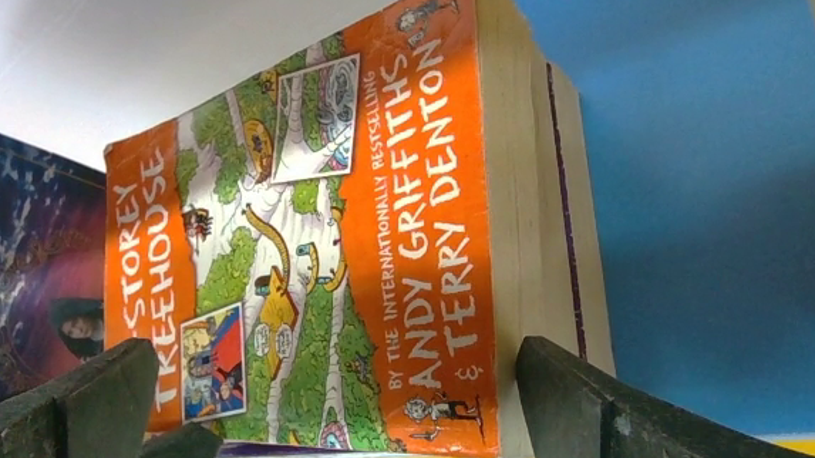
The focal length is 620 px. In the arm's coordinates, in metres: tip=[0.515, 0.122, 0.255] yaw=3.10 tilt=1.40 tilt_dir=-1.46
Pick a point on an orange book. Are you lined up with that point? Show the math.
Orange book: at (332, 265)
Where the gripper would land if lowered straight down: (386, 368)
Gap right in the picture ~ -0.015 m
Gap up in the picture ~ 0.033 m
Picture right, in the arm's axes = (cos(yaw), sin(yaw)) = (cos(3.10), sin(3.10)) = (-0.999, 0.042)
Picture up, in the arm's axes = (-sin(yaw), cos(yaw)) = (-0.042, -0.999)
Move = gap right * picture right + gap up * picture up = -0.015 * (-0.999, 0.042) + 0.033 * (-0.042, -0.999) = (0.014, -0.034) m
New position = tip + move = (0.515, 0.122) + (0.014, -0.034) = (0.529, 0.088) m
Length of the move = sqrt(0.014**2 + (-0.034)**2) = 0.037 m
Lined up (within 0.02 m)? 0.037 >= 0.02, so no
